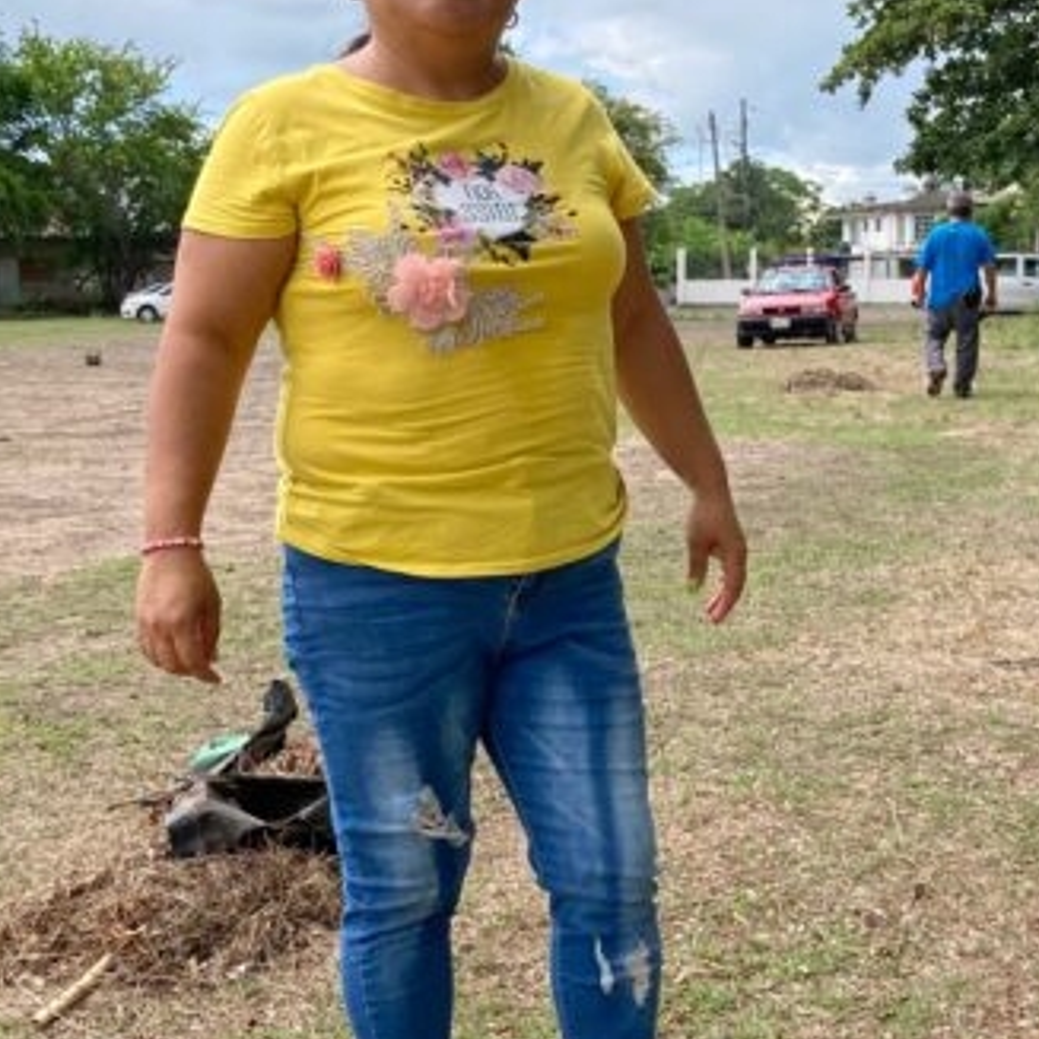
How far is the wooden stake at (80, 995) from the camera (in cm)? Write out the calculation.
Opposite edges: (33, 1026), (117, 957)
True span ≈ 19.7 cm
Span in the image = √((117 - 33)² + (1026 - 957)²) = 109 px
Focal length ≈ 1750 px
Depth = focal length × true span / span in the image = 1750 × 19.7 / 109 = 316.3 cm
